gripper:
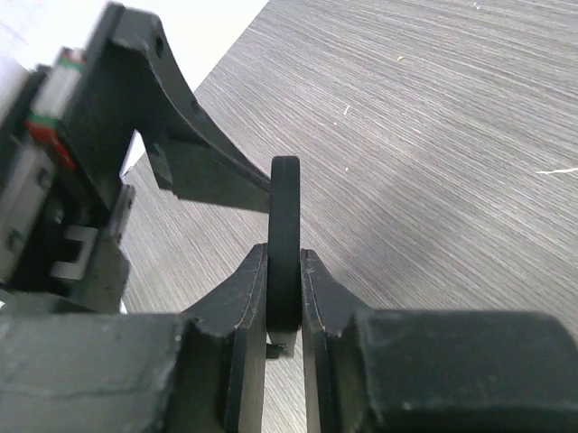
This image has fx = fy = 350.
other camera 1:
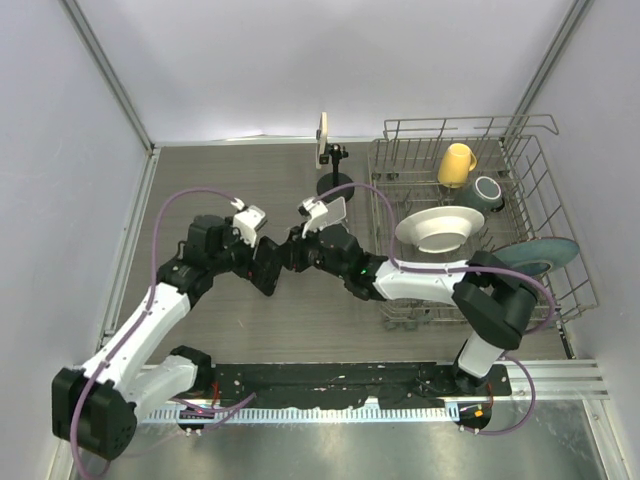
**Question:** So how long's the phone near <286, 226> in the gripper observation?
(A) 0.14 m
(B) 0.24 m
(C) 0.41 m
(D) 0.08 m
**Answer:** D

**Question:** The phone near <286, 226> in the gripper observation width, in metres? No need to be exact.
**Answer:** 0.01 m

